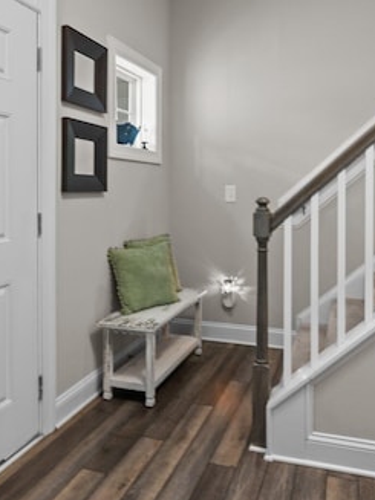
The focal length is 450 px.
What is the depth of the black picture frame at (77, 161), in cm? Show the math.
Opposite edges: (84, 121), (84, 194)
True size ≈ 36.5 cm
Apparent size = 194 − 121 = 73 px
Depth = focal length × true size / apparent size = 450 × 36.5 / 73 = 225.0 cm
